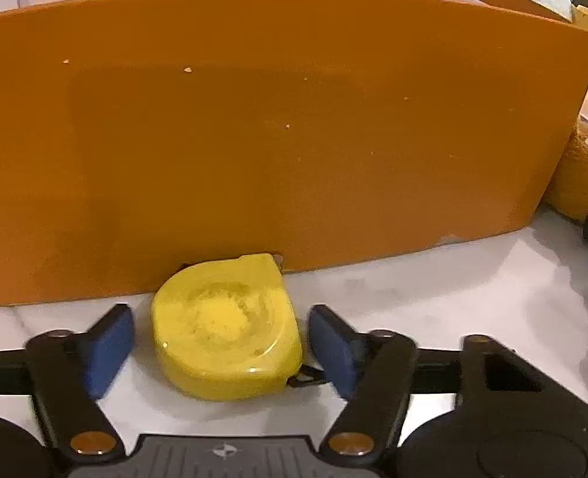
Could you work out the distance between the spot at <299, 388> and the single orange box at pixel <225, 134>? No need to be exact.
9 centimeters.

Depth reading at the single orange box at pixel <225, 134>? No need to be exact.
13 centimeters.

Please compute the straight-line distance between the spot at <182, 10> and the spot at <578, 50>. No need to be exact.
17 centimeters.

Estimate the distance from the camera to the spot at <578, 50>. No need to be exact.
15 centimeters.

Camera distance of the spot at <299, 388>? No need to be exact.
15 centimeters.

Can you tell how far the spot at <541, 109> is from the camera? No need to be exact.
17 centimeters.

Which of the spot at <430, 290> or the spot at <113, 190> is the shorter distance from the camera?
The spot at <113, 190>.

Measure how much further back the spot at <422, 42> is relative to the spot at <182, 10>. No need to be exact.
3 centimeters.

